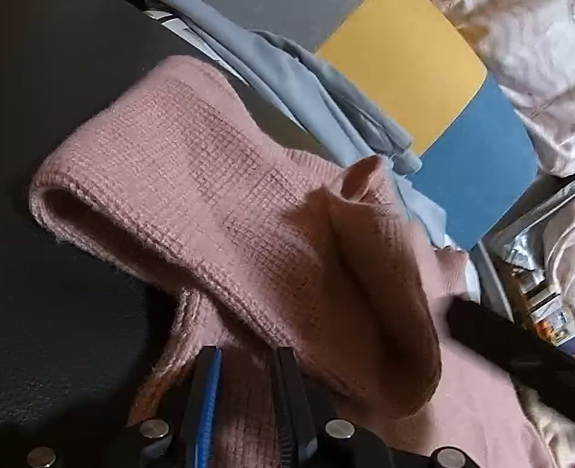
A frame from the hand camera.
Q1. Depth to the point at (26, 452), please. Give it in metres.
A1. 0.066

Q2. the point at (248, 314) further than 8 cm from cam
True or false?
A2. true

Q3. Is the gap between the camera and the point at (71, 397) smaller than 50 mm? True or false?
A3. false

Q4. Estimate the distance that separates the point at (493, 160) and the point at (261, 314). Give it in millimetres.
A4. 1051

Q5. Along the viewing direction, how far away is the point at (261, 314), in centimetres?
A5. 12.6

